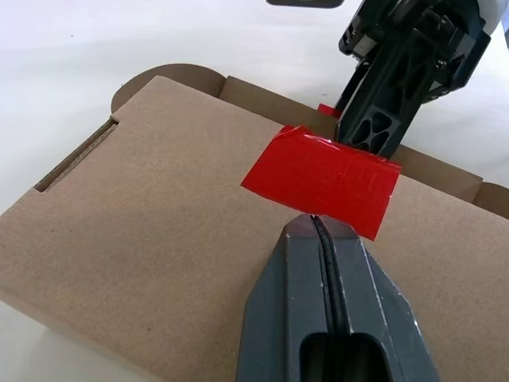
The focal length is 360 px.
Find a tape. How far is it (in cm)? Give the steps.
Location: (323, 182)
Opposite edges: (261, 153), (388, 203)
Size in pixels = sqrt((388 - 261)**2 + (203 - 153)**2) = 136 px
Physical size ~ 4.4 cm
Depth = focal length * physical size / size in pixels = 360 * 4.4 / 136 = 11.6 cm
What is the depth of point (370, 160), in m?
0.122
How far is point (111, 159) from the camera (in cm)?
10.8
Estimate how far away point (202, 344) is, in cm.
8.1
